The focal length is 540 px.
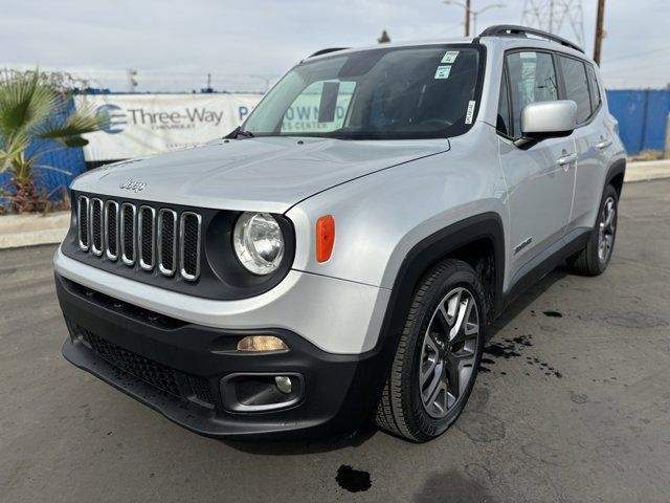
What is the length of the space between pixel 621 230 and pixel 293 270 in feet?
21.9

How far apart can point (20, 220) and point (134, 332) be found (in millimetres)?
7444

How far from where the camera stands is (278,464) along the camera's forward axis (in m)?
2.41

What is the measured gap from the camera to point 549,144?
332 cm

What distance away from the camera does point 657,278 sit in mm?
4973

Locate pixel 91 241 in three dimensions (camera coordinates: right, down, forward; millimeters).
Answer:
(-1125, -46, 2518)

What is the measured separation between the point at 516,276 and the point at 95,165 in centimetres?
995

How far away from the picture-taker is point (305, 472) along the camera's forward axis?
236 cm

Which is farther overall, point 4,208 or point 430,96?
point 4,208

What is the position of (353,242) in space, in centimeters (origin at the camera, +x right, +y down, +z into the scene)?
(6, -3, 191)

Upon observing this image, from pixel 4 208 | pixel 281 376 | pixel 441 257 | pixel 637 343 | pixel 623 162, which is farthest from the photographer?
pixel 4 208

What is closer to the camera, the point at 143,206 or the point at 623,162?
the point at 143,206

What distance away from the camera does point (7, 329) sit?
414 cm

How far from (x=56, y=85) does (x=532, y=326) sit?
9.57 m

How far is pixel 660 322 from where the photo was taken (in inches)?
155

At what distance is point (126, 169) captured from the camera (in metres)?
2.60

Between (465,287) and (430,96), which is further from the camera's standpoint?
(430,96)

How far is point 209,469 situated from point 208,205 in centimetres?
120

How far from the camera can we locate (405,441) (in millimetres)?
2535

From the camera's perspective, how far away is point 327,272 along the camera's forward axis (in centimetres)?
187

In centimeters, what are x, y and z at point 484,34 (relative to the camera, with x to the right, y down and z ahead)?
(89, -129, 324)

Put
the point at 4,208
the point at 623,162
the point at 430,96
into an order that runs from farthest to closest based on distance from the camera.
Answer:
the point at 4,208, the point at 623,162, the point at 430,96

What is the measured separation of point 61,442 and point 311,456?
1.23m
